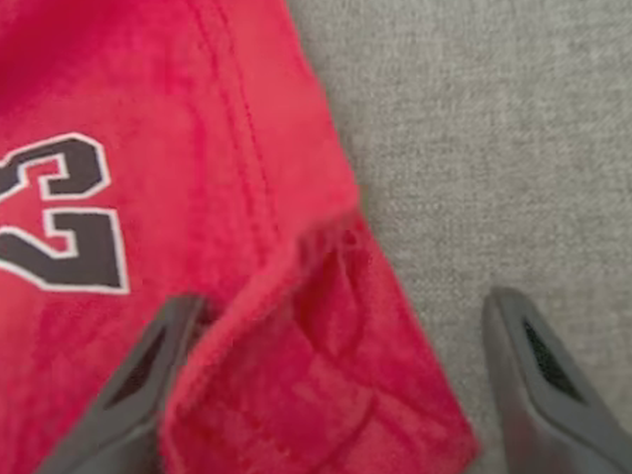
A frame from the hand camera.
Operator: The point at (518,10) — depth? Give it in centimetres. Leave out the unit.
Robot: 11.6
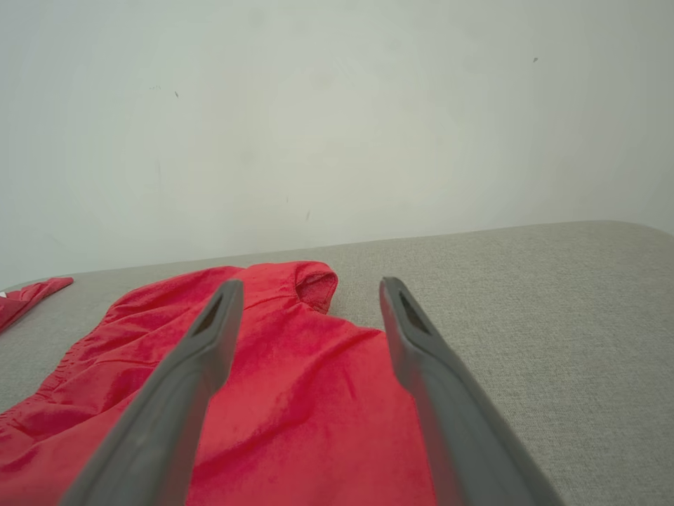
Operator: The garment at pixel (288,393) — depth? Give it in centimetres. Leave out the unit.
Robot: 21.9
